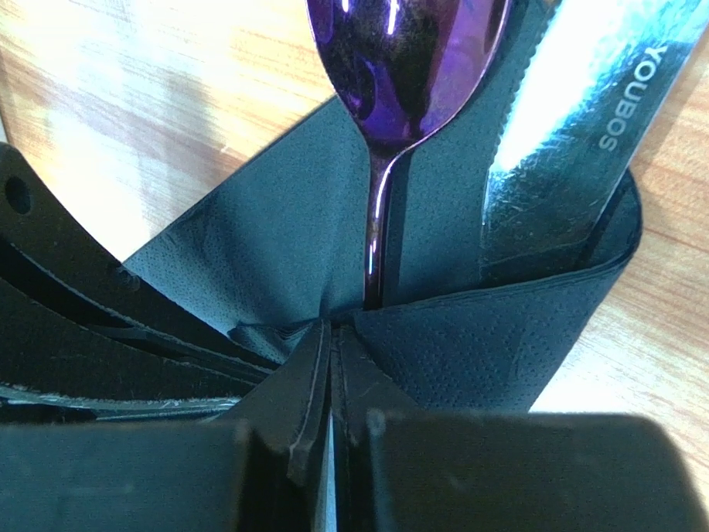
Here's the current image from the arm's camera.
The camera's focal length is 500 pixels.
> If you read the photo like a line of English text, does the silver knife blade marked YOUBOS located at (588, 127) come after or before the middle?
after
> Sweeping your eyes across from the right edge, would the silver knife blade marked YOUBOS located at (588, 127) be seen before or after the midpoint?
before
